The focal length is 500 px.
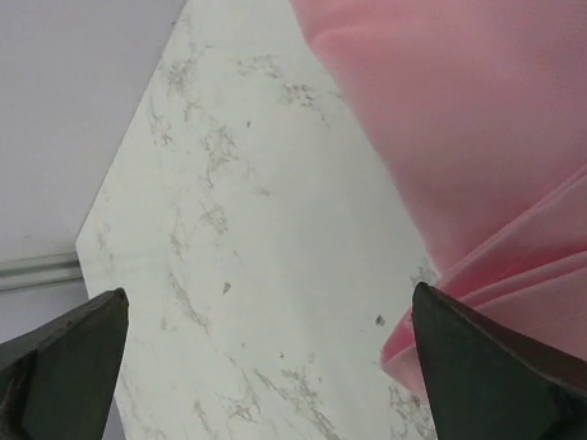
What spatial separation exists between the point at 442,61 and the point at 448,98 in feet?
0.042

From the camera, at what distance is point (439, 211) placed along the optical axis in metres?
0.178

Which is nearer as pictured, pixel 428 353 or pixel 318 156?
pixel 428 353

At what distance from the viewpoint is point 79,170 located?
1.458ft

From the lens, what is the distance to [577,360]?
0.303 ft

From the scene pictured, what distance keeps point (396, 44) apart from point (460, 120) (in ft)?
0.123

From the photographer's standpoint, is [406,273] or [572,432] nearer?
[572,432]

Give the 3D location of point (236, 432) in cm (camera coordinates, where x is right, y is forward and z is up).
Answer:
(-3.8, 32.3, -14.1)

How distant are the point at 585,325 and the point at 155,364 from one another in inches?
14.07

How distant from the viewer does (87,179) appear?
0.462m

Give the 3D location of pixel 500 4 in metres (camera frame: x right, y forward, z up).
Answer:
(0.064, 0.159, 0.067)

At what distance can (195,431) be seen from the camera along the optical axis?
37.3 cm

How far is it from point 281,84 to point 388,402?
159mm

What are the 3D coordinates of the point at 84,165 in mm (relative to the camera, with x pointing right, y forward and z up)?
(-187, 441, 49)

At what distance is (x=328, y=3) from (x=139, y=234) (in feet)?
0.922

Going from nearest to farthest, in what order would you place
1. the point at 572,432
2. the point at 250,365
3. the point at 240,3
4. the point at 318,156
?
the point at 572,432 < the point at 318,156 < the point at 240,3 < the point at 250,365

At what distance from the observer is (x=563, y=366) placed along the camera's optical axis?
8.8 cm

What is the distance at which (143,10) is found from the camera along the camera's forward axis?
0.313 m

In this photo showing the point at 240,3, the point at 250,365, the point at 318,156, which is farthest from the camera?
the point at 250,365

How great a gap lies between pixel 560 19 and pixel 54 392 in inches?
6.46

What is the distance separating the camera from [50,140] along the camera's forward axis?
0.391m

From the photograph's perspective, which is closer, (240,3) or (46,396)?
(46,396)

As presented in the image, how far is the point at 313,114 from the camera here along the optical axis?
238 mm
